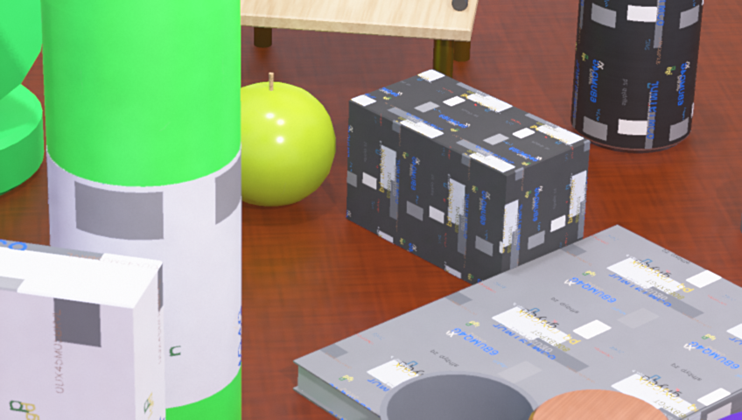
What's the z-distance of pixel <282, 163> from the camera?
133 cm
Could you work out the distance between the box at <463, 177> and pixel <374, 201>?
8 cm
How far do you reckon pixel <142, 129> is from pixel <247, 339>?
23 cm
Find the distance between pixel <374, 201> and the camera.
134 cm
